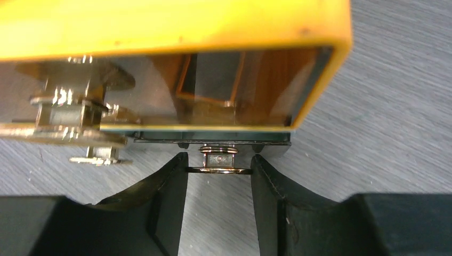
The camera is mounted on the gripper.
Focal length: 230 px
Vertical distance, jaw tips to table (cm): 3
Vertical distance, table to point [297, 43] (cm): 13
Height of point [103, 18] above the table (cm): 14
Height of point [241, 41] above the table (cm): 13
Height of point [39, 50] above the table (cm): 14
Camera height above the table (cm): 18
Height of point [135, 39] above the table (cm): 14
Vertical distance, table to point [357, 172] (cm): 0
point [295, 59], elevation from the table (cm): 13
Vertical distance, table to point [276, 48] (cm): 13
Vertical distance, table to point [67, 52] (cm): 14
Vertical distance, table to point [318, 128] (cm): 0
